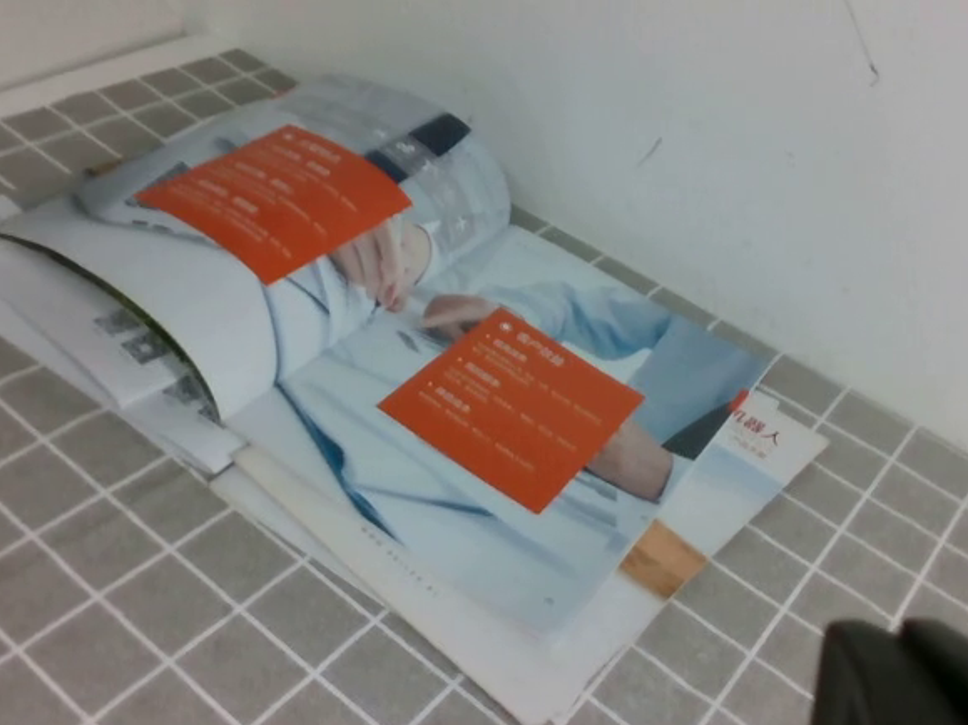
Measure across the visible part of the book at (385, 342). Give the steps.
Physical size ≈ 40.2 cm
Edges: (140, 159), (694, 574)
Apparent size = √((694 − 140)² + (574 − 159)²) = 692 px
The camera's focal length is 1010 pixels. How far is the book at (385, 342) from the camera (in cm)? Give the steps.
Depth = focal length × physical size ÷ apparent size = 1010 × 40.2 ÷ 692 = 58.7 cm
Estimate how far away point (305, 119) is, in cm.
65.7
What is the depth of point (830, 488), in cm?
58.3
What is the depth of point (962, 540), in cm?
57.3
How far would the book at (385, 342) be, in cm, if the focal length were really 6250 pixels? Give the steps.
Depth = focal length × physical size ÷ apparent size = 6250 × 40.2 ÷ 692 = 363.1 cm
